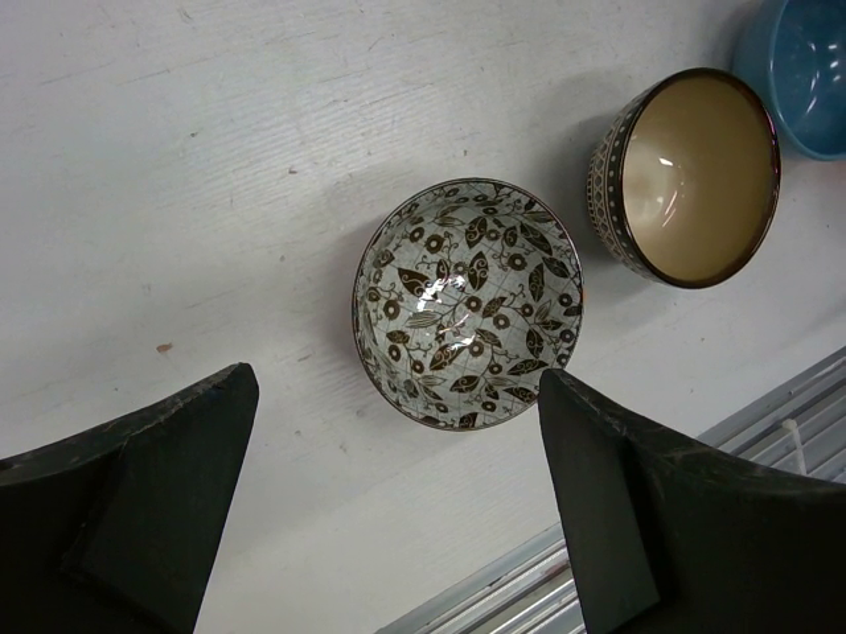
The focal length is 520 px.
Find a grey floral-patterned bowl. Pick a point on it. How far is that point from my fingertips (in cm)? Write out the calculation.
Where the fingertips would meet: pixel (394, 380), depth: about 14.9 cm
Grey floral-patterned bowl: pixel (468, 291), depth: about 28.7 cm
Forward = object depth - fingertip depth = 28.7 - 14.9 = 13.8 cm
Right of the fingertips: about 3.6 cm
Down from the fingertips: about -3.4 cm
Total distance = sqrt(forward^2 + right^2 + down^2) = sqrt(13.8^2 + 3.6^2 + (-3.4)^2) = 14.7 cm
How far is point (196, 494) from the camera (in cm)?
11.2
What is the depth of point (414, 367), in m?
0.271
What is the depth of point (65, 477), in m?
0.072
